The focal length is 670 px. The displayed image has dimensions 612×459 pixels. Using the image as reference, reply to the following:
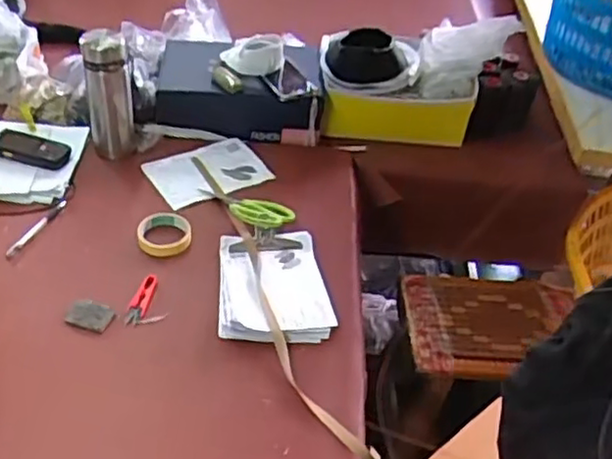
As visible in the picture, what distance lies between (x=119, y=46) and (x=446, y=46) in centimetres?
57.0

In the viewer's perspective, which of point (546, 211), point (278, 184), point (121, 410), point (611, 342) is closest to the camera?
point (611, 342)

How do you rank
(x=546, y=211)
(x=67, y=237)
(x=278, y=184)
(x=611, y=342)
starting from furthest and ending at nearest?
(x=546, y=211) > (x=278, y=184) > (x=67, y=237) > (x=611, y=342)

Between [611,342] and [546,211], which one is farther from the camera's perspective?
[546,211]

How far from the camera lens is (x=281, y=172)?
3.981 ft

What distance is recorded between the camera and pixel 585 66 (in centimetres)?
133.2

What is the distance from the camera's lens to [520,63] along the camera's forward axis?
4.298ft

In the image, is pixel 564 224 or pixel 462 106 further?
pixel 564 224

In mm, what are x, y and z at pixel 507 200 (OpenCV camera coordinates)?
(367, -48, 1312)

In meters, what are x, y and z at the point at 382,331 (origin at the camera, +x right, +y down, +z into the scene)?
(0.180, 0.253, 1.656)

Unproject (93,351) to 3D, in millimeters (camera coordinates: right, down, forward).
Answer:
(-300, 172, 900)

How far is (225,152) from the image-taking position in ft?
4.056

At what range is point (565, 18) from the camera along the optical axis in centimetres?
132.2

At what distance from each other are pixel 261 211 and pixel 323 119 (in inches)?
9.49

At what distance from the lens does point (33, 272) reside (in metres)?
0.975

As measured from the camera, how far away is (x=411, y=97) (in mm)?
1241

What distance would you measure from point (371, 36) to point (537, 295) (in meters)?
0.542

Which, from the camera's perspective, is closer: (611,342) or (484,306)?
(611,342)

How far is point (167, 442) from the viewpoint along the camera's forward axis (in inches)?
32.25

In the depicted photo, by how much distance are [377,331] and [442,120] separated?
0.597 meters

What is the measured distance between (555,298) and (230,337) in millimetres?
662

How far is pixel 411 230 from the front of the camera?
4.400ft

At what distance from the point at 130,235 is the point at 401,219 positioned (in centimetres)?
52.9
